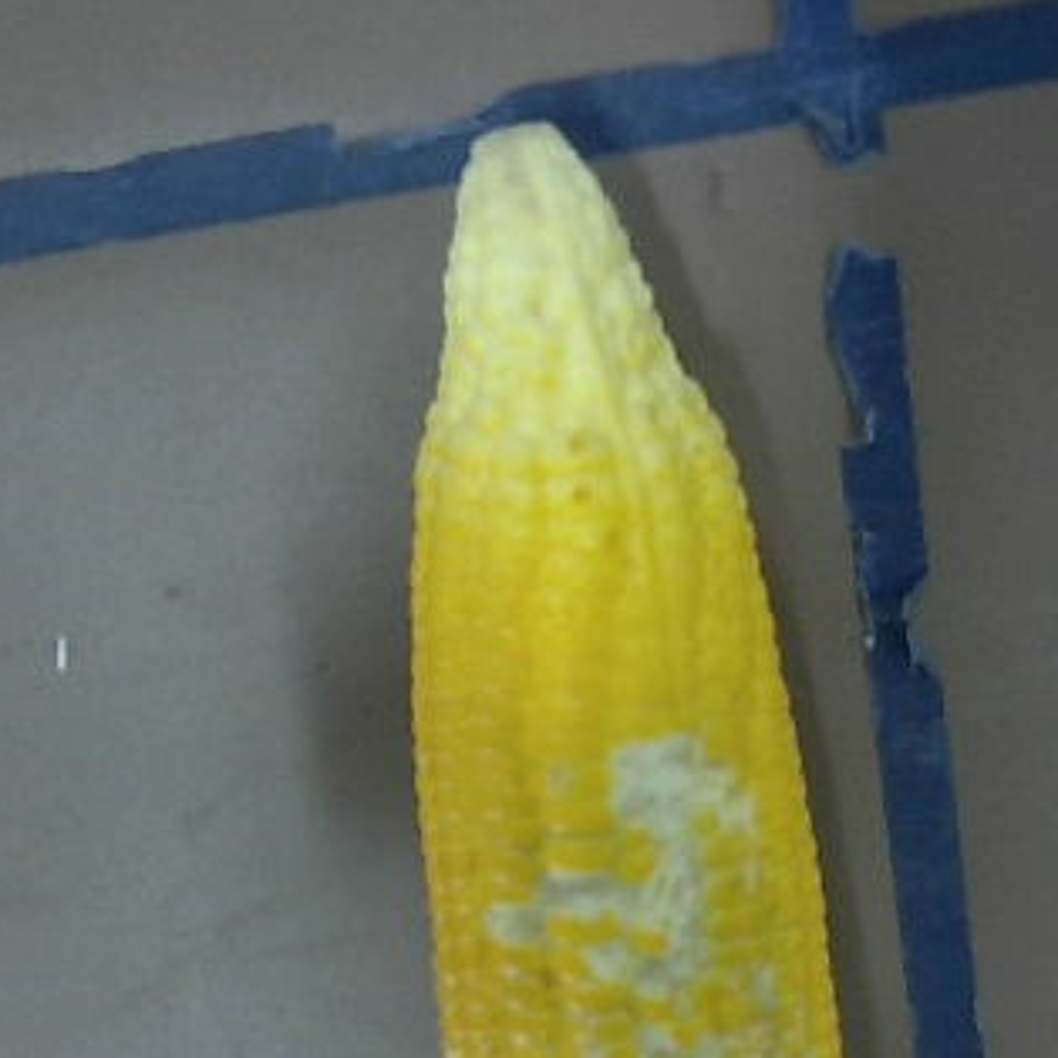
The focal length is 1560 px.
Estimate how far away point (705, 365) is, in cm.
20.3
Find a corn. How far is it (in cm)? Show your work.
Pixel: (631, 965)
Endpoints: (425, 845), (803, 799)
Span in the image = sqrt((803 - 425)^2 + (845 - 799)^2) = 381 px
Real span: about 4.4 cm
Distance = focal length * real span / span in the image = 1560 * 4.4 / 381 = 18.0 cm
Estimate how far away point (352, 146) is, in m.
0.20
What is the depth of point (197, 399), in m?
0.20
